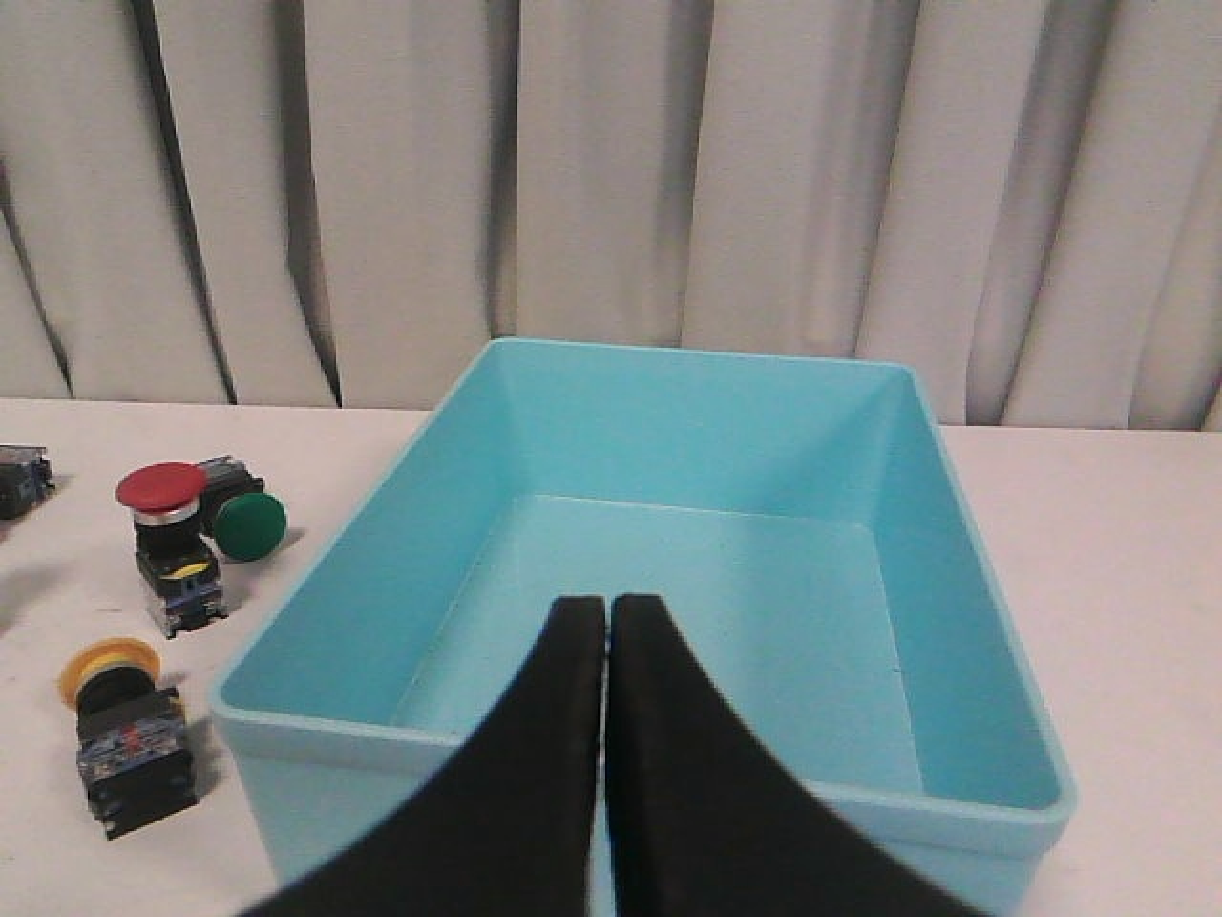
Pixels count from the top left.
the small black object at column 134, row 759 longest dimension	2.5 inches
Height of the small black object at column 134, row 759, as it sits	1.4 inches
